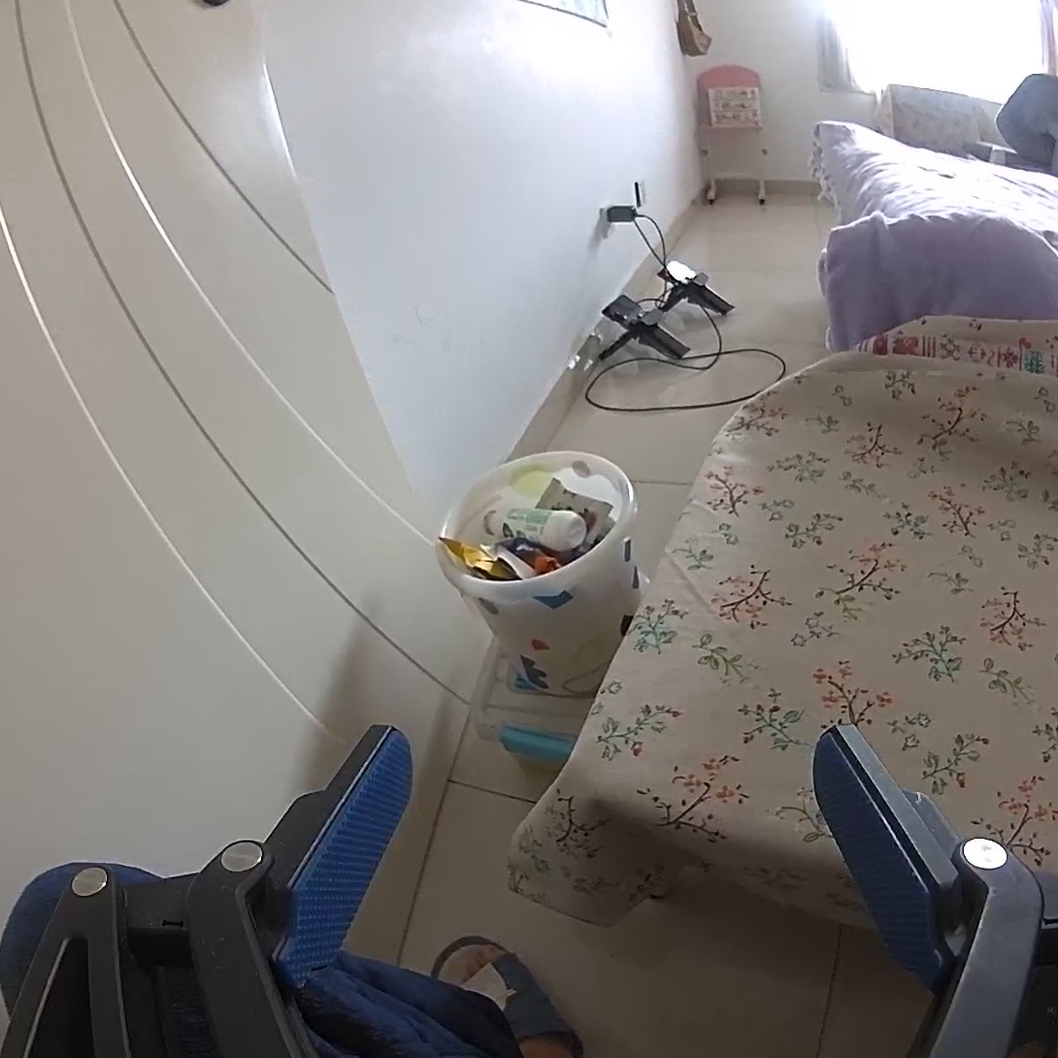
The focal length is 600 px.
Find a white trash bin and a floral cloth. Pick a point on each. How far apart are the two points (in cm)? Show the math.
White trash bin: pixel (561, 625), depth ≈ 53.3 cm
Floral cloth: pixel (975, 543), depth ≈ 43.2 cm
Gap in the image plane ≈ 35.6 cm
Depth gap = 53.3 − 43.2 = 10.1 cm
Total distance = √(gap in the image plane² + depth gap²) = √(35.6² + 10.1²) = 37.0 cm
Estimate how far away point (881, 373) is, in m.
0.503
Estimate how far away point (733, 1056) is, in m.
0.441
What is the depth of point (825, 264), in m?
0.523
